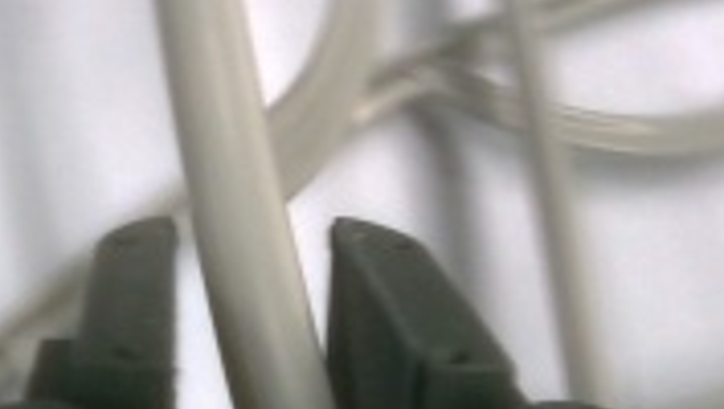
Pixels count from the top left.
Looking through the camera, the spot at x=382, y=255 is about 0.099 metres away.
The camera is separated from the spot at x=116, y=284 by 0.088 metres.
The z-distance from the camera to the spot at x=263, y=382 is 0.095 metres.
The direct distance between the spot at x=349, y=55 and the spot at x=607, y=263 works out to 0.071 metres.
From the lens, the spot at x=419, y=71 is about 0.203 metres away.
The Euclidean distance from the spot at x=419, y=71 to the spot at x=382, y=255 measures 0.110 metres.
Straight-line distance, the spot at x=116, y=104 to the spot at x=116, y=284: 0.114 metres.
